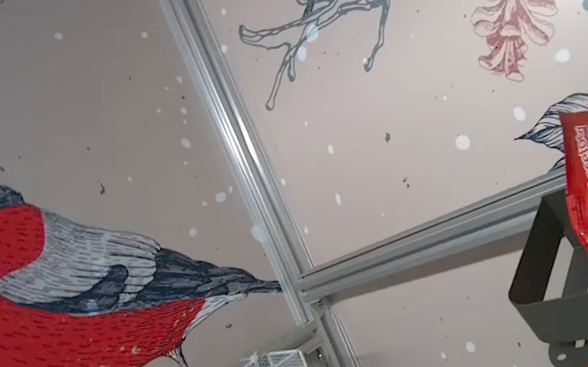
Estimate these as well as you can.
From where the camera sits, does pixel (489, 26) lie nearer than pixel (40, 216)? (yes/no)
yes
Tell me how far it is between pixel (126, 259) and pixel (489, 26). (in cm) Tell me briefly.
Estimated: 47.7 cm.
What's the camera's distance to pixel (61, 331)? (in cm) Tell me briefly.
59.3 cm, roughly.
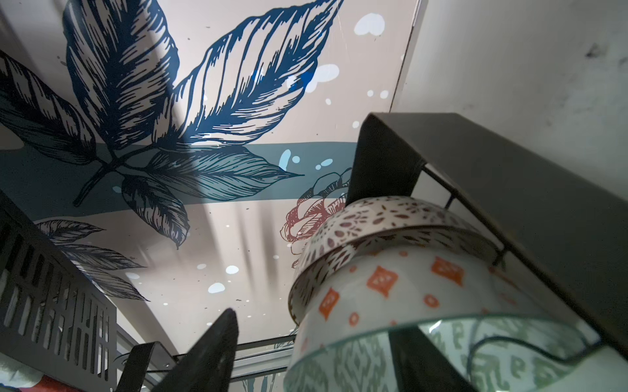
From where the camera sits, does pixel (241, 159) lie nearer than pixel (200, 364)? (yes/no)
no
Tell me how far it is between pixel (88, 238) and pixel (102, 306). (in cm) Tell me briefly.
Estimated: 8.9 cm.
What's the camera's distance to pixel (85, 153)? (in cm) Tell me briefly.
23.8 cm, roughly.
